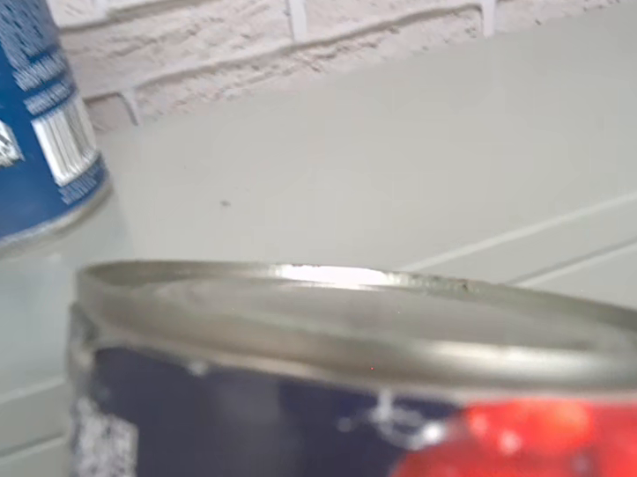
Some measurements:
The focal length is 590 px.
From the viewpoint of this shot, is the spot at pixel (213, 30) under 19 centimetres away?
No
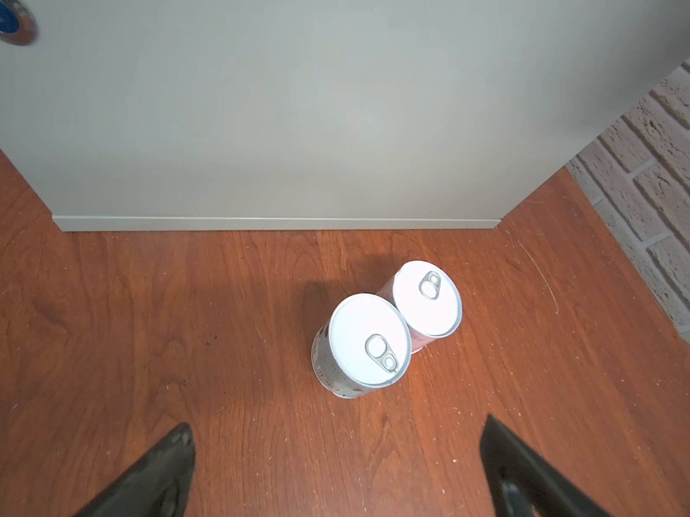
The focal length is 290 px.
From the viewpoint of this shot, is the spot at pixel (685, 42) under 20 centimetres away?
No
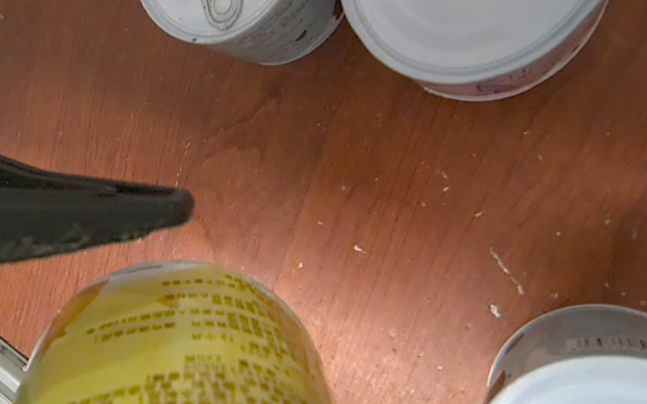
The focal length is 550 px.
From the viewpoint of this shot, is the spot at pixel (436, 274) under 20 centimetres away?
No
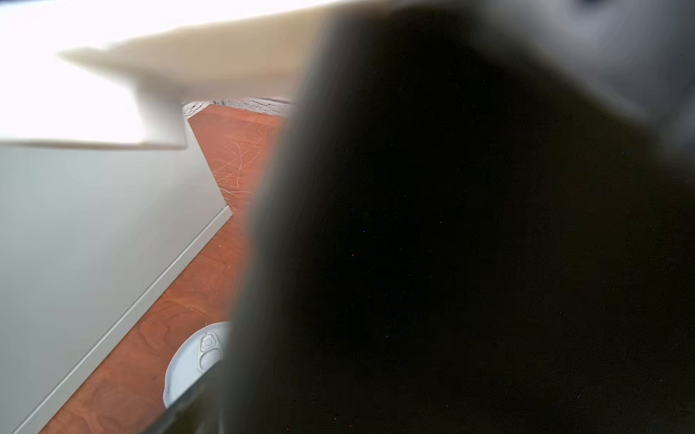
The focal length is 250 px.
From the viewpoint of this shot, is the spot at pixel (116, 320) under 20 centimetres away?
No
